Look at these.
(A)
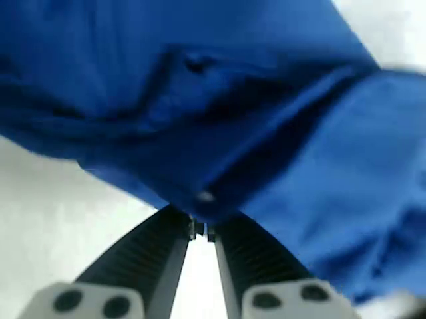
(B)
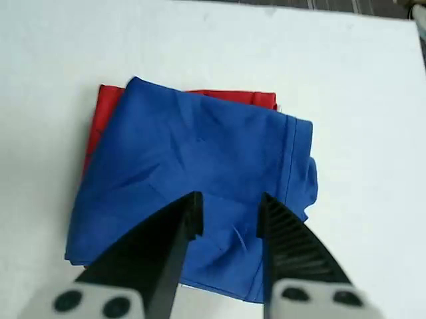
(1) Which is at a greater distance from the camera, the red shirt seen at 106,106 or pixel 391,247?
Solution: Pixel 391,247
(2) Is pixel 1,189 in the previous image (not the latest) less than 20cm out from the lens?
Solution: Yes
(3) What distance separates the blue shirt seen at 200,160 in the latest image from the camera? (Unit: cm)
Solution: 24.3cm
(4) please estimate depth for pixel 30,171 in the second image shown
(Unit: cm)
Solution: 27.7cm
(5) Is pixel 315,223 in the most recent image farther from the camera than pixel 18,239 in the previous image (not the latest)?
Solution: Yes
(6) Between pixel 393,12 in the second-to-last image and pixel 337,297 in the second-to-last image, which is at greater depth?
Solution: Pixel 393,12 in the second-to-last image
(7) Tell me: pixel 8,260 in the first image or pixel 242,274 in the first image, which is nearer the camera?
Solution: Pixel 242,274 in the first image
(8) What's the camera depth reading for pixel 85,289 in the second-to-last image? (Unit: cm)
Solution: 7.4cm
